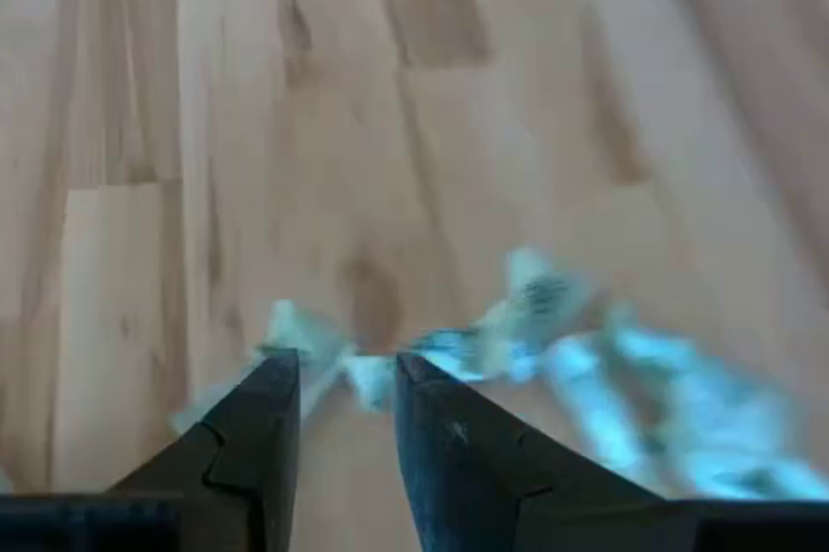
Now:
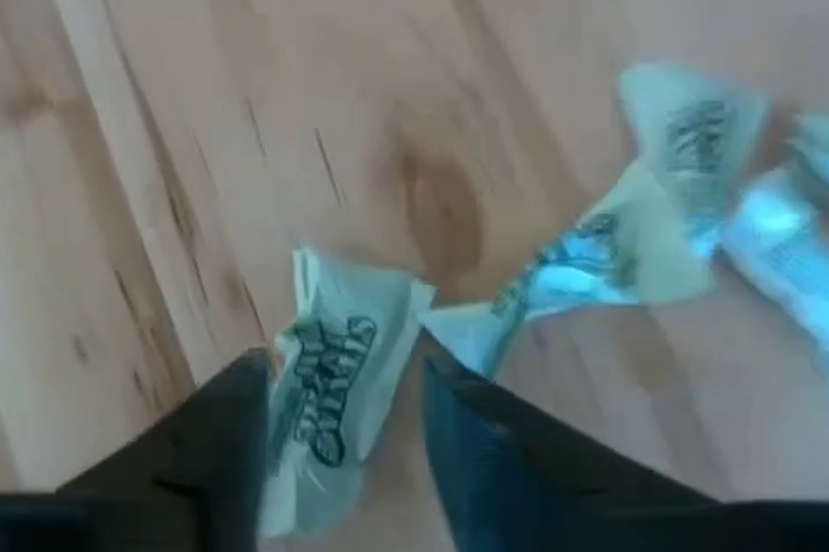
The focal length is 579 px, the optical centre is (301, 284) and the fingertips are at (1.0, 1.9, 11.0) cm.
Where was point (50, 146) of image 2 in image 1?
[148, 203]
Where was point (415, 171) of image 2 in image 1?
[365, 276]
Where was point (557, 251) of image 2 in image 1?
[438, 340]
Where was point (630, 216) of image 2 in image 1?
[489, 330]
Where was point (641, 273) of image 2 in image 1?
[484, 365]
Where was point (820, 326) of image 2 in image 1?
[590, 432]
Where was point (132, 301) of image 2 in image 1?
[166, 306]
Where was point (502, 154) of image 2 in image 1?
[423, 278]
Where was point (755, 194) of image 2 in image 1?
[568, 341]
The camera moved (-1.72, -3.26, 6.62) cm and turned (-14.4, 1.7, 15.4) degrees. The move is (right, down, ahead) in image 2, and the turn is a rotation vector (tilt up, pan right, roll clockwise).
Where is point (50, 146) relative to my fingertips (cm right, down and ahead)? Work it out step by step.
Same point in image 1: (148, 203)
Lens distortion: small
With the camera's turn undone = (148, 203) rotated by (14.4, -1.7, -15.4) degrees = (82, 97)
Parallax in y = 97 - 146 = -49 px
Pixels from centre = 97 - 284 = -187 px
Depth = (focal length * move down - pixels from centre * move ahead) / parallax = (579 * (-3.26) - (-187) * 6.62) / (-49) = (-1887.54 - (-1237.94)) / (-49) = -649.6 / (-49) = 13.3 cm
Right of the camera = (x - centre x) * depth / focal length = (50 - 301) * 13.3 / 579 = -5.8 cm
Down from the camera = (y - centre y) * depth / focal length = (146 - 284) * 13.3 / 579 = -3.2 cm
From the fingertips = (right, down, depth) - fingertips = (-5.8, -3.2, 13.3) - (1.0, 1.9, 11.0) = (-6.8, -5.1, 2.3) cm
Would closing now pinch that exact spot? no
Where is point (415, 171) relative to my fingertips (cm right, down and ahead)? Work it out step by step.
Same point in image 1: (365, 276)
Lens distortion: small
With the camera's turn undone = (365, 276) rotated by (14.4, -1.7, -15.4) degrees = (325, 113)
Parallax in x = 325 - 415 = -90 px
Pixels from centre = 325 - 301 = 24 px
Depth = (focal length * move right - pixels from centre * move ahead) / parallax = (579 * (-1.72) - 24 * 6.62) / (-90) = (-995.88 - 158.88) / (-90) = -1154.76 / (-90) = 12.8 cm
Right of the camera = (x - centre x) * depth / focal length = (415 - 301) * 12.8 / 579 = 2.5 cm
Down from the camera = (y - centre y) * depth / focal length = (171 - 284) * 12.8 / 579 = -2.5 cm
From the fingertips = (right, down, depth) - fingertips = (2.5, -2.5, 12.8) - (1.0, 1.9, 11.0) = (1.5, -4.4, 1.8) cm
Would closing now pinch that exact spot? no
